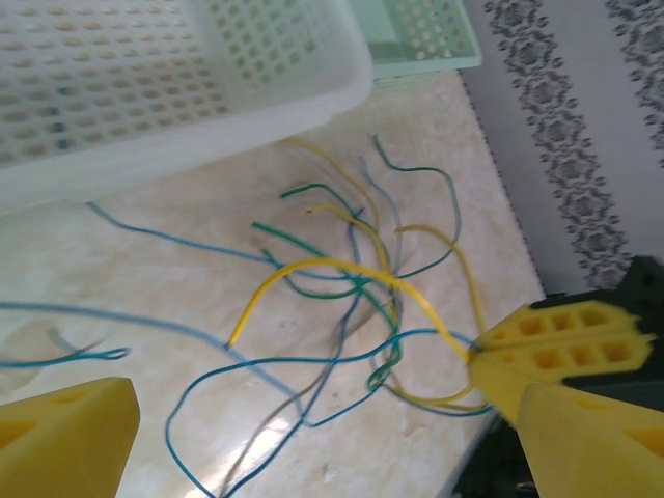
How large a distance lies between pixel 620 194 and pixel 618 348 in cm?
53.1

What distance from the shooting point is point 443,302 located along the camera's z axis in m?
0.441

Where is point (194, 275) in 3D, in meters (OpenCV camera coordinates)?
(-0.086, 0.015, 0.268)

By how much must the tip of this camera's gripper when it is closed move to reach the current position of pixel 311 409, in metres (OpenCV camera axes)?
(-0.011, 0.083, 0.211)

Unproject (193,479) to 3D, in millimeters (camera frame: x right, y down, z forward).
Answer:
(-78, 135, 241)

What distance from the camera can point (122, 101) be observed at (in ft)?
0.832

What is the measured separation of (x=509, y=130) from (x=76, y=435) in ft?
2.267

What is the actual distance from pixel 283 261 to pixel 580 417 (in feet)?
0.840

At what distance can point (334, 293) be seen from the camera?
34.3 centimetres

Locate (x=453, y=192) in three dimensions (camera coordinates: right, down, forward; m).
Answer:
(0.159, -0.074, 0.504)

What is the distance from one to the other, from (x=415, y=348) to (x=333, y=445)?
0.425ft

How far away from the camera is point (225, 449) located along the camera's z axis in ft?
0.843

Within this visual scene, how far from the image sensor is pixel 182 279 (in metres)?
0.261

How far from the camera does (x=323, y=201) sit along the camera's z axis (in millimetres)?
357

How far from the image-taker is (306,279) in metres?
0.327

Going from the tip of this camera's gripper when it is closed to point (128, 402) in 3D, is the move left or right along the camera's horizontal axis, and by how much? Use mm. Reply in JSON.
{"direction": "left", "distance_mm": 45}

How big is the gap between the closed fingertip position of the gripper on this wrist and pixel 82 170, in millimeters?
113

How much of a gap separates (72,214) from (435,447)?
358mm

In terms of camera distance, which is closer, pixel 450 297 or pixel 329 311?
pixel 329 311

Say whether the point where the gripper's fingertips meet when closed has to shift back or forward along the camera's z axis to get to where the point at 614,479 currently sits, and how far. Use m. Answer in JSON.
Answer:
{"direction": "back", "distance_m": 0.028}

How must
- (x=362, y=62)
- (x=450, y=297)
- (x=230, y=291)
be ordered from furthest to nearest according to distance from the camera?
1. (x=450, y=297)
2. (x=230, y=291)
3. (x=362, y=62)

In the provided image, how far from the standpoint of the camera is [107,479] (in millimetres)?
84

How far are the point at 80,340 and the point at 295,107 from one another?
0.555 ft

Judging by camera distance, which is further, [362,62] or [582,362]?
[362,62]

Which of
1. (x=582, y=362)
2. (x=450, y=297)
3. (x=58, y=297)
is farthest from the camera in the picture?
(x=450, y=297)

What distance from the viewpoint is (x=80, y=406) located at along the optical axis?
0.076 meters

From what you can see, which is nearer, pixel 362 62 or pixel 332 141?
pixel 362 62
